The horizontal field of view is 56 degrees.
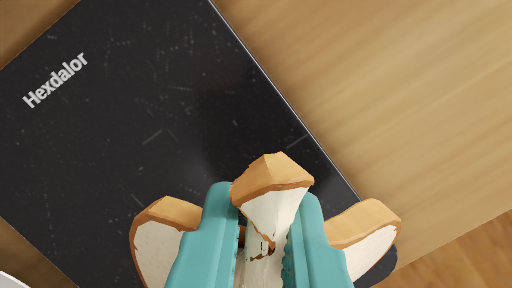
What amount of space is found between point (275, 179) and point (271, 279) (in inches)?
1.36

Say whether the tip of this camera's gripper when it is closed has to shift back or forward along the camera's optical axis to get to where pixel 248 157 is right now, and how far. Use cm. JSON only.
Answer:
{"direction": "forward", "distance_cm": 8.5}

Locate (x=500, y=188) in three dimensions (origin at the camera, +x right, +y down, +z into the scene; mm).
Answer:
(139, 25, 275)

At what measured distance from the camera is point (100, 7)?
8.77 inches

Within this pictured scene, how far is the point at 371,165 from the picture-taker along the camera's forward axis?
0.891ft

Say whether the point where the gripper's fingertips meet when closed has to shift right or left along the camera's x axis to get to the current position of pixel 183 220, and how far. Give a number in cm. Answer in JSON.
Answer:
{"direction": "left", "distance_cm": 2.7}

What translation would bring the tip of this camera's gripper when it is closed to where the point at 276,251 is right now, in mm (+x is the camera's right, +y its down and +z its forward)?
(4, 9, -27)

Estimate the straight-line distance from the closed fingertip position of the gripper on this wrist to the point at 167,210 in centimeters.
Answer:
3.3

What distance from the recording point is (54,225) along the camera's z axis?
0.895 feet

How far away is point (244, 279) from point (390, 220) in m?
0.064

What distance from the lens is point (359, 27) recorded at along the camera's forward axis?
0.241m

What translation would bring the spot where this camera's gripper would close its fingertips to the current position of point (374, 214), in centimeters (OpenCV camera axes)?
(4.2, 0.4, 1.3)

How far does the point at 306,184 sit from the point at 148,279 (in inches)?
3.40

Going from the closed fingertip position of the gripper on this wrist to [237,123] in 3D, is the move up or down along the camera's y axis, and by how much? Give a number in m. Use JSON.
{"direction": "up", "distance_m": 0.033}

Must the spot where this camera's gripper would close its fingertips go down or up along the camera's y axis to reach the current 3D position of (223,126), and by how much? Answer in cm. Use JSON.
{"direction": "up", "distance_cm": 3.1}

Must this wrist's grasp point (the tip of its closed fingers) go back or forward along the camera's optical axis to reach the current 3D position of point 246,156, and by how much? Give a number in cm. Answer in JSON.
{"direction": "forward", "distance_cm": 8.5}

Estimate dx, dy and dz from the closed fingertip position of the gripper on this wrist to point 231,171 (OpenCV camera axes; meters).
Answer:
(-0.015, -0.008, 0.089)

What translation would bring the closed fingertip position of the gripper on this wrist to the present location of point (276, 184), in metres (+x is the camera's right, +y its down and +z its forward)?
(0.003, -0.011, -0.038)

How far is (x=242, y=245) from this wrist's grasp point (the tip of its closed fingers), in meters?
0.015

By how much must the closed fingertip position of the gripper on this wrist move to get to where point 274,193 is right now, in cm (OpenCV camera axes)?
(0.3, -0.9, -3.6)
